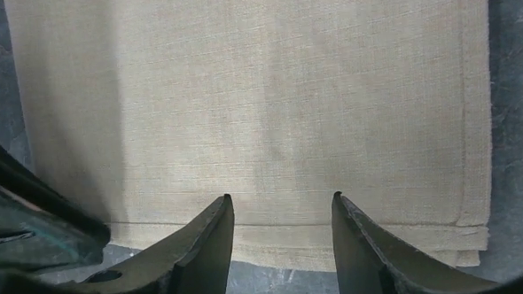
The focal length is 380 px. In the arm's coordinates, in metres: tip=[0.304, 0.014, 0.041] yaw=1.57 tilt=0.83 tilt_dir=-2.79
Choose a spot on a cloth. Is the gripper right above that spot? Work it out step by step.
Cloth: at (261, 74)
Going straight down, the gripper lands at: (310, 187)
Gap right in the image ≈ -0.025 m
Gap up in the image ≈ 0.053 m
Image right, in the arm's axes = (cos(yaw), sin(yaw)) = (cos(1.57), sin(1.57)) = (0.001, 1.000)
Image up, in the arm's axes = (-sin(yaw), cos(yaw)) = (-1.000, 0.001)
Move = gap right × image right + gap up × image up = -0.025 × (0.001, 1.000) + 0.053 × (-1.000, 0.001) = (-0.053, -0.025) m
New position = tip + move = (0.304, 0.014) + (-0.053, -0.025) = (0.251, -0.011) m
Distance to move = √((-0.053)² + (-0.025)²) = 0.059 m
Lined up (within 0.02 m)? 0.059 ≥ 0.02, so no
